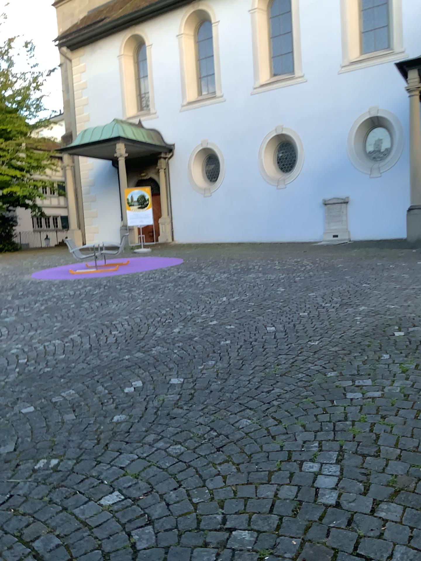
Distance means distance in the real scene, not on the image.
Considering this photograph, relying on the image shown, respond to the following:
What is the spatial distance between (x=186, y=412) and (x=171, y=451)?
1.63 ft

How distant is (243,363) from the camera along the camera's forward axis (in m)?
3.74

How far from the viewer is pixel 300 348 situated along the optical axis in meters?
3.95

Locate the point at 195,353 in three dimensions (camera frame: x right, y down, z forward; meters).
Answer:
(-0.13, 0.70, 4.17)

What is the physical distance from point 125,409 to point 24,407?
0.75 m

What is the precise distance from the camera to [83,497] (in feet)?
6.96

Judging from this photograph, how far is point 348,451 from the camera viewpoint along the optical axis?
7.32 feet

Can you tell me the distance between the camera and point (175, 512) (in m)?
1.94

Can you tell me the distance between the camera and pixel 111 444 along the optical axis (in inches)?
102

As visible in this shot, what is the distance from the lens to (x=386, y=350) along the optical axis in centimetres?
360

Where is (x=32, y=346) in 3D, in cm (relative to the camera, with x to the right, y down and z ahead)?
(-182, 74, 480)

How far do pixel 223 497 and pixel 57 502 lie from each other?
2.50 ft

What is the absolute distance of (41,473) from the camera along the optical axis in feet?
7.74

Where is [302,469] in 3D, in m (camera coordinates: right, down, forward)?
(0.42, 0.89, 2.13)

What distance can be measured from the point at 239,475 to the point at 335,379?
4.16 ft

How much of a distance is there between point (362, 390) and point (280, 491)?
115 centimetres

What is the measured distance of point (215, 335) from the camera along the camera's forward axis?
15.4ft
